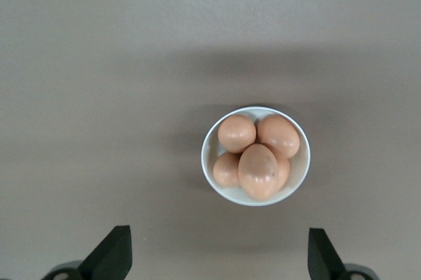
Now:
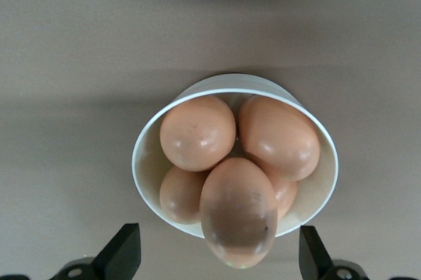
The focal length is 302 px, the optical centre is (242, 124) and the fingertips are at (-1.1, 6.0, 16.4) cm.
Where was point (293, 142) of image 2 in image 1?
[286, 137]
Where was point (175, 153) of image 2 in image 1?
[226, 141]
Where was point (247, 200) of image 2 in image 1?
[263, 160]
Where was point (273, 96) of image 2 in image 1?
[275, 111]
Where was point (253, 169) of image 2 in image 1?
[265, 148]
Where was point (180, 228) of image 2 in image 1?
[222, 194]
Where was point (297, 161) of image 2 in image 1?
[288, 147]
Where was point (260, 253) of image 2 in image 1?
[270, 182]
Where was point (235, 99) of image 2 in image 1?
[256, 118]
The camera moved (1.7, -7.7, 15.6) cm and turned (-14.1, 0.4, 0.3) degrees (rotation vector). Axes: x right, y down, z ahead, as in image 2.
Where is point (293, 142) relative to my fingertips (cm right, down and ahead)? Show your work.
In image 1: (286, 137)
Lens distortion: small
Without the rotation = (286, 137) rotated by (14.1, -0.4, -0.3) degrees = (285, 62)
Shift in y = 62 − 142 = -80 px
Pixels from centre = 62 − 124 = -62 px
Depth = (focal length × move down − pixels from centre × move ahead) / shift = (302 × (-7.7) − (-62) × 15.6) / (-80) = (-2325.4 − (-967.2)) / (-80) = -1358.2 / (-80) = 17.0 cm
Right of the camera = (x − centre x) × depth / focal length = (293 − 242) × 17.0 / 302 = 2.9 cm
Down from the camera = (y − centre y) × depth / focal length = (142 − 124) × 17.0 / 302 = 1.0 cm
Offset = (right, down, depth) − fingertips = (2.9, 1.0, 17.0) − (-1.1, 6.0, 16.4) = (4.0, -5.0, 0.6) cm
Is that point where the fingertips would close? no
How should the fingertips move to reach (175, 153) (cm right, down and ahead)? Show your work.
In image 1: (226, 141)
Lens distortion: small
Without the rotation = (226, 141) rotated by (14.1, -0.4, -0.3) degrees = (223, 66)
Shift in y = 66 − 153 = -87 px
Pixels from centre = 66 − 124 = -58 px
Depth = (focal length × move down − pixels from centre × move ahead) / shift = (302 × (-7.7) − (-58) × 15.6) / (-87) = (-2325.4 − (-904.8)) / (-87) = -1420.6 / (-87) = 16.3 cm
Right of the camera = (x − centre x) × depth / focal length = (175 − 242) × 16.3 / 302 = -3.6 cm
Down from the camera = (y − centre y) × depth / focal length = (153 − 124) × 16.3 / 302 = 1.6 cm
Offset = (right, down, depth) − fingertips = (-3.6, 1.6, 16.3) − (-1.1, 6.0, 16.4) = (-2.5, -4.4, -0.1) cm
Is that point where the fingertips would close? no
